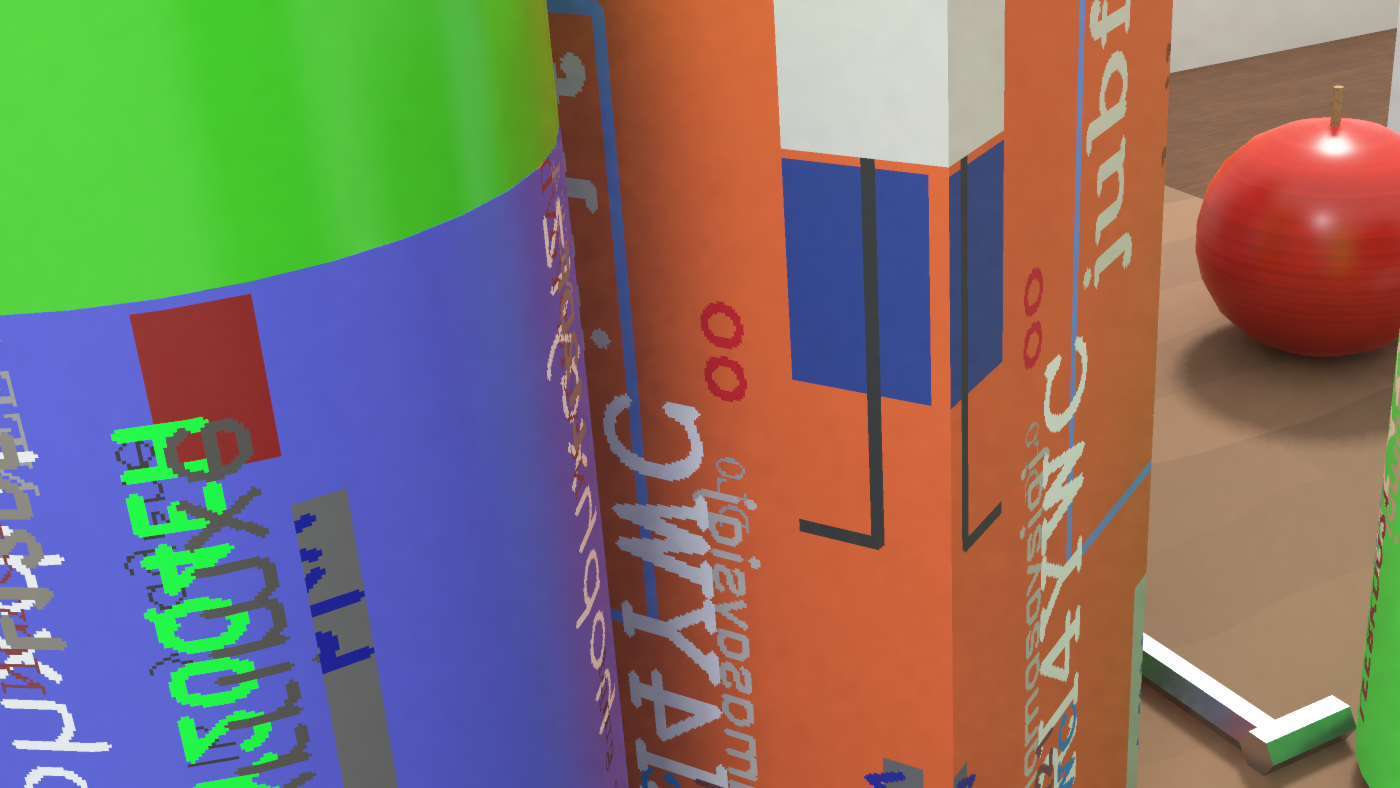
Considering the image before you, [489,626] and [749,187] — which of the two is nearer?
[489,626]

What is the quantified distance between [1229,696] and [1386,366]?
0.175 metres

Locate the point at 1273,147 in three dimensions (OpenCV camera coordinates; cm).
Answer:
(14.8, -6.4, 44.5)

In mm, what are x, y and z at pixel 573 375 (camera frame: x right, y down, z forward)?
(-12, -2, 166)

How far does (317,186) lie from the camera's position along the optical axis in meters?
0.132

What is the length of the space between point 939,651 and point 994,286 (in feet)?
0.138

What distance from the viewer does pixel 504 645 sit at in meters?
0.159

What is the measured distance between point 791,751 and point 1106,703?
60 mm

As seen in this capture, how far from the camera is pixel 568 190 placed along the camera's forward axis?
198 millimetres

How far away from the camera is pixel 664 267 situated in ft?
0.639

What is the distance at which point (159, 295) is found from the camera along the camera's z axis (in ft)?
0.425

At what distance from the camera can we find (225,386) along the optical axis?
134 mm

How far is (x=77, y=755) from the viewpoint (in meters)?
0.145

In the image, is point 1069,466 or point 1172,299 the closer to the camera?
point 1069,466

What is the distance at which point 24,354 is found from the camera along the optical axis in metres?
0.130

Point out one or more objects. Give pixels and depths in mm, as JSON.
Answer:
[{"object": "hex key", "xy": [1243, 718], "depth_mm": 309}]

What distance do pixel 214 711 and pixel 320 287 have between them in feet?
0.124

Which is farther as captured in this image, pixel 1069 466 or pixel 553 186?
pixel 1069 466
